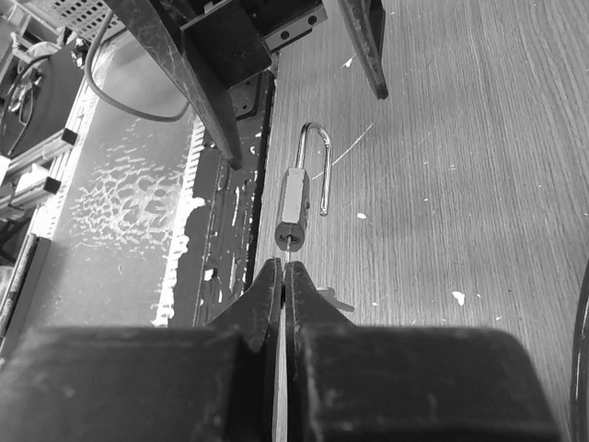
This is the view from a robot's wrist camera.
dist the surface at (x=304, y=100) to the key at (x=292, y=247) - 31.1cm.
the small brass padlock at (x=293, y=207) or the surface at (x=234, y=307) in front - The surface at (x=234, y=307).
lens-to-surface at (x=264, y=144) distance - 43.7cm.
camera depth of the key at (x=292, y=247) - 15.1cm.
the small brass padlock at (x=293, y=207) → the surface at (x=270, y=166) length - 27.6cm.
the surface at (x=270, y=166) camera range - 41.1cm.
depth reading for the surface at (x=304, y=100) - 42.0cm.
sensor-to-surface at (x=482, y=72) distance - 30.9cm.
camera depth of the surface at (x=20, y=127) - 109.0cm.
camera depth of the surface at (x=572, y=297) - 22.2cm.
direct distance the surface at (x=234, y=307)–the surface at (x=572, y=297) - 23.0cm.
